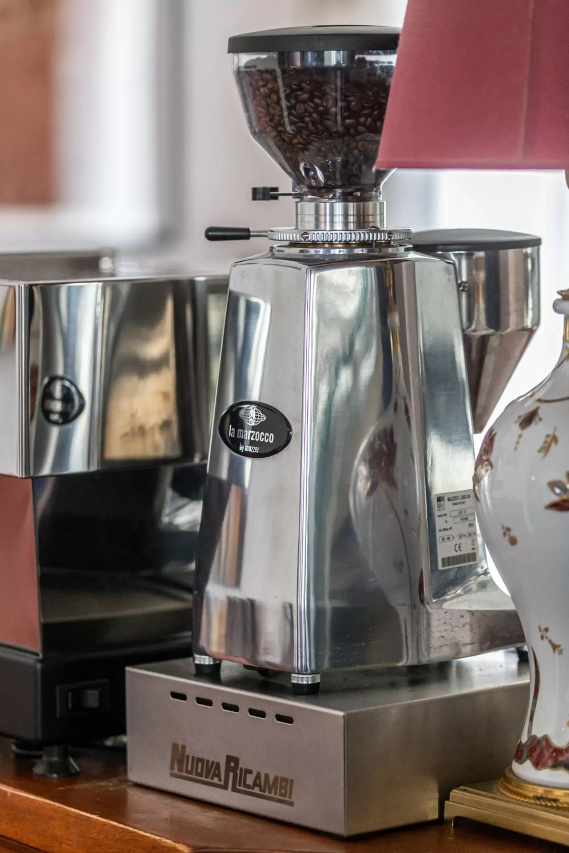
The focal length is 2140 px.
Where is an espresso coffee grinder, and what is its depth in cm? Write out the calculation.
Position in the image: (342, 486)
Edges: (330, 826), (360, 32)
Apparent size = sqrt((360 - 330)**2 + (826 - 32)**2) = 795 px
Actual size ~ 53.4 cm
Distance from the camera = focal length * actual size / apparent size = 2140 * 53.4 / 795 = 143.7 cm
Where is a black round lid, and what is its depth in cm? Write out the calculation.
Position in the image: (315, 38)
Edges: (229, 42), (397, 35)
Apparent size = sqrt((397 - 229)**2 + (42 - 35)**2) = 168 px
Actual size ~ 11.4 cm
Distance from the camera = focal length * actual size / apparent size = 2140 * 11.4 / 168 = 145.2 cm
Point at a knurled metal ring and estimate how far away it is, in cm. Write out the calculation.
Position in the image: (342, 235)
Edges: (267, 235), (412, 235)
Apparent size = 412 - 267 = 145 px
Actual size ~ 9.9 cm
Distance from the camera = focal length * actual size / apparent size = 2140 * 9.9 / 145 = 146.1 cm
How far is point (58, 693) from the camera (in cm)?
154.7
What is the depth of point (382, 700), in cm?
139.6
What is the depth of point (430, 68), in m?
1.261
